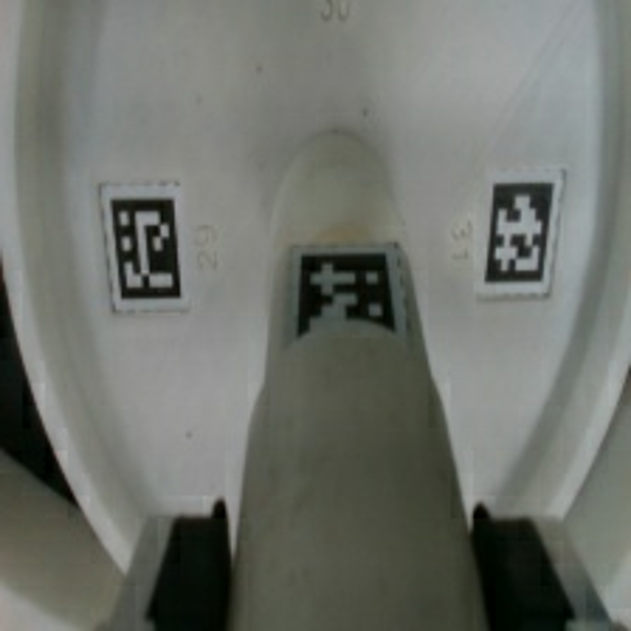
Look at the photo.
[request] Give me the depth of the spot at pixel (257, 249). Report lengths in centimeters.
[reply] About 14.3 centimeters
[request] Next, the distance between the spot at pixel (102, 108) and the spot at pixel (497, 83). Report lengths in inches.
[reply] About 4.6 inches
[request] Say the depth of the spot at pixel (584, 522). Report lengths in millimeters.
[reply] About 158 millimeters
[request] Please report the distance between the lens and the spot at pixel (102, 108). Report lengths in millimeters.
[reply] About 130 millimeters
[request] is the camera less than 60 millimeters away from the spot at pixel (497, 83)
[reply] No
